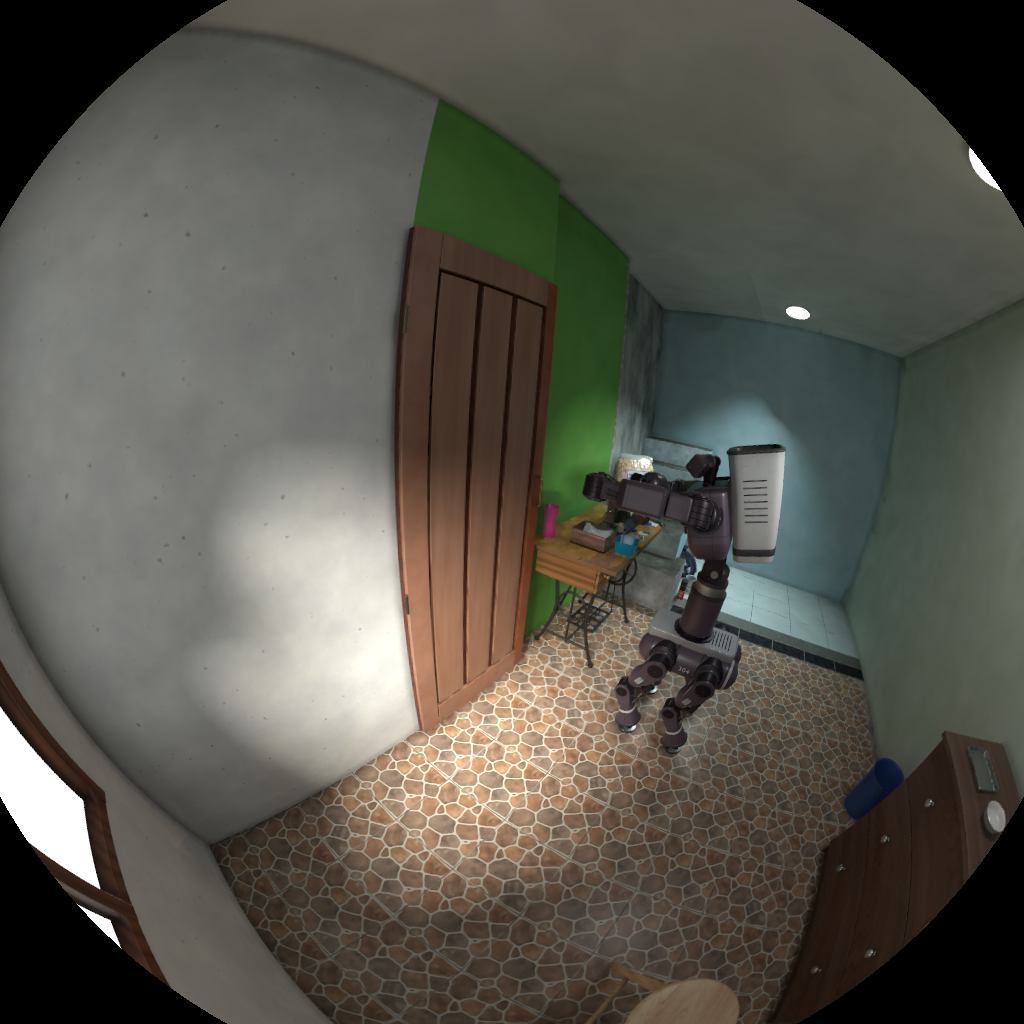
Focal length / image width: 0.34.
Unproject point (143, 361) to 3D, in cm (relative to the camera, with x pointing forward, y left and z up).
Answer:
(38.6, 75.0, 30.6)

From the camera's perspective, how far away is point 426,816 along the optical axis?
1006mm

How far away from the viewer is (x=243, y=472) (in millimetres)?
656

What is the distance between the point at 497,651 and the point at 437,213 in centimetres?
189.3

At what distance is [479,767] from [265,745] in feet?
2.96

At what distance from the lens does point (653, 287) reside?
2502 mm

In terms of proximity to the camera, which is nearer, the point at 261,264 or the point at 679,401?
the point at 261,264

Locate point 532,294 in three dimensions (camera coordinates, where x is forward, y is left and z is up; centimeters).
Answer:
(119.5, -8.0, 84.7)

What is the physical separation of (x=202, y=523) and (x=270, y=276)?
590mm

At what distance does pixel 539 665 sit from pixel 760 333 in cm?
355.2

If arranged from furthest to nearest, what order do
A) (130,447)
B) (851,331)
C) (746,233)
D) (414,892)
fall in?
(851,331), (746,233), (414,892), (130,447)

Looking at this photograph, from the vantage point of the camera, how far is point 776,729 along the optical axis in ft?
4.38

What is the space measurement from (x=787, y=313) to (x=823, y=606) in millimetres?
2782

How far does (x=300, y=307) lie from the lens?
25.13 inches

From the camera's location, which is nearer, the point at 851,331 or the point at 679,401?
the point at 851,331

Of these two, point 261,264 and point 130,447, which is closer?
point 130,447

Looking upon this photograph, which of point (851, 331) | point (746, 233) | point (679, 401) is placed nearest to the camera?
point (746, 233)

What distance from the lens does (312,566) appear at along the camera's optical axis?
86.8cm

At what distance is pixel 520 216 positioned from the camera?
1.06 m

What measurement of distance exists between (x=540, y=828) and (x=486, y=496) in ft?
4.48

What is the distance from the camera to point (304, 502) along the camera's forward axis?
0.81 metres

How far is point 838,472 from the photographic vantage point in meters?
2.37

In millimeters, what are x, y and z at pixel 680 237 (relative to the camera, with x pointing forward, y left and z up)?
(1479, -999, 1627)
